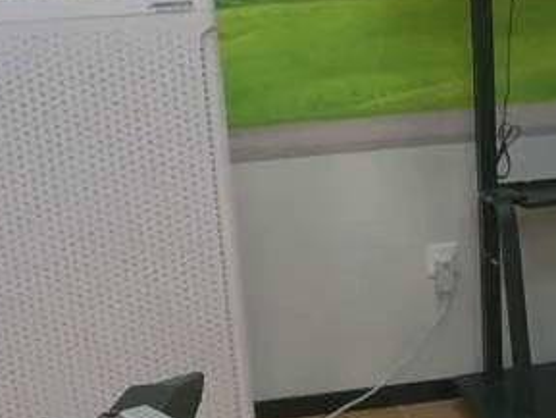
Relative to the camera, pixel [424, 318] sits at a depth of 2.00 meters.
The real-world distance between pixel [424, 318] and pixel [351, 106] is approximately 0.59 meters.
In this image, the depth of pixel [345, 409] is roughly 2.01 meters.
Looking through the camera, pixel [127, 116] is about 1.34 meters away.
Of pixel [252, 291] and pixel [37, 235], the shallower in depth is pixel [37, 235].
Pixel [351, 106] is at a depth of 1.88 meters.
